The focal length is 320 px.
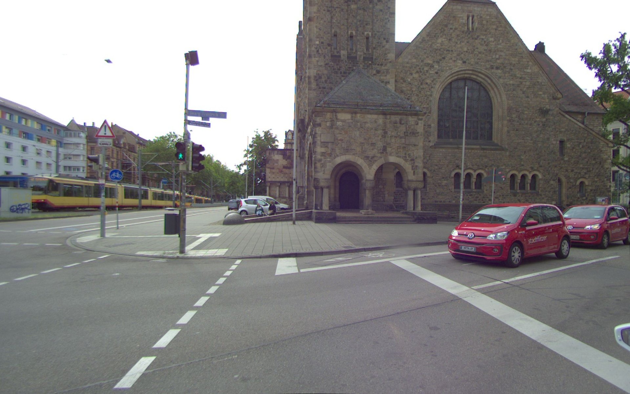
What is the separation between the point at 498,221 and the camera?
25.9 ft

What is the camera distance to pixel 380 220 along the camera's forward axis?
18.6 metres

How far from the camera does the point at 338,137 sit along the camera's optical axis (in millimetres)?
19956

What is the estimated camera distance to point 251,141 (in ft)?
184

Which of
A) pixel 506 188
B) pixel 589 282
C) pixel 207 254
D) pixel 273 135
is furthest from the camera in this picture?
pixel 273 135

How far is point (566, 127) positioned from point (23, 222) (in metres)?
43.0

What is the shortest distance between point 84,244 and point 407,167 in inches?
669

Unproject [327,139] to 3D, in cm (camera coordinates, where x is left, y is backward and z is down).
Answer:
(-63, -1984, -357)

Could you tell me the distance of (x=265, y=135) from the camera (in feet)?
171

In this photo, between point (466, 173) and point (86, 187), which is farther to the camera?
point (86, 187)

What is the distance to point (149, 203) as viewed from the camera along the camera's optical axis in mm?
54529

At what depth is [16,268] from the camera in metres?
7.13

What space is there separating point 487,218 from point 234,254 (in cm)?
752

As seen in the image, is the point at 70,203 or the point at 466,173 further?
the point at 70,203

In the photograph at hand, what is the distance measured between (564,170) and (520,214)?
29805mm

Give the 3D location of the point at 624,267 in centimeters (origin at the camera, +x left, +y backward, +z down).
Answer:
(-695, -732, 148)

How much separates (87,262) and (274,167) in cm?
2760

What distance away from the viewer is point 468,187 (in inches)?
1132

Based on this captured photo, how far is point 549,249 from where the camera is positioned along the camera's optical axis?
8.47 metres

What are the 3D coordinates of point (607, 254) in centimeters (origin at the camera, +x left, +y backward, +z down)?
(-805, -896, 146)

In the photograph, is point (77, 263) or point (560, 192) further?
point (560, 192)

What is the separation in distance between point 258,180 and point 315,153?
32003 mm

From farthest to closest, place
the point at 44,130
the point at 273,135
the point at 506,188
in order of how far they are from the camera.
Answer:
the point at 44,130
the point at 273,135
the point at 506,188
